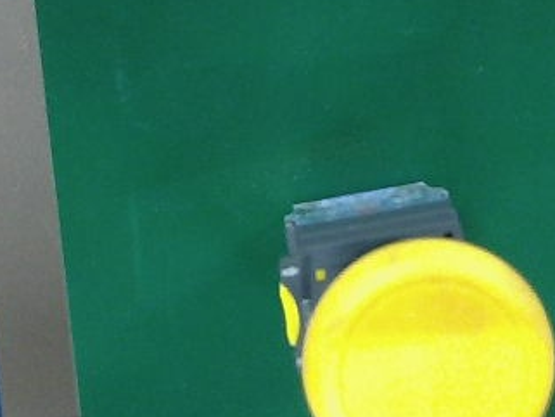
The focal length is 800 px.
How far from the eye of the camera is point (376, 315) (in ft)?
0.449

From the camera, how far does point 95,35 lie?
0.181m

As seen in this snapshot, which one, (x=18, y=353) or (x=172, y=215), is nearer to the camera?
(x=172, y=215)

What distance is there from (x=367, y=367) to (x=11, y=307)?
6.57 inches

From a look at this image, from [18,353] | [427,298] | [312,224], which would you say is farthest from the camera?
[18,353]

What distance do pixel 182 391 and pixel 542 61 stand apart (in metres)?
0.117

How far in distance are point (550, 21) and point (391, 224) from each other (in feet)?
0.207

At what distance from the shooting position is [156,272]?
19.3cm

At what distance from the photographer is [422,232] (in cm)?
17.0

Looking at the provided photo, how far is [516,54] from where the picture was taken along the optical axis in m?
0.187

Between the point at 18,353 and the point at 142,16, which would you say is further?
the point at 18,353

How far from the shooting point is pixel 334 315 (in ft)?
0.457

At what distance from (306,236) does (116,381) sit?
0.063m

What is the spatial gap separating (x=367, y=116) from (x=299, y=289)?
46 millimetres

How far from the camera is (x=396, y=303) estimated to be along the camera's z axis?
0.137 m

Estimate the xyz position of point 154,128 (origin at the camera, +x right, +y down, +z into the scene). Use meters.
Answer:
(-0.029, -0.019, 0.186)

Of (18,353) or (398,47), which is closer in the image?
(398,47)

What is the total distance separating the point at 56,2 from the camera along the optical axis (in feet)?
0.587

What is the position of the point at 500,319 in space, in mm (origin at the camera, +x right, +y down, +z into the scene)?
(37, 18, 137)

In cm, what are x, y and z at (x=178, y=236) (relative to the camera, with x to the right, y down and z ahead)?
(-2.3, 0.6, 19.2)

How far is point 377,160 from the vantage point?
191 millimetres

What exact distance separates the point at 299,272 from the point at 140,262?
43mm

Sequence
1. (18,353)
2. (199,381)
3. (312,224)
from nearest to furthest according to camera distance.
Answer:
(312,224) → (199,381) → (18,353)
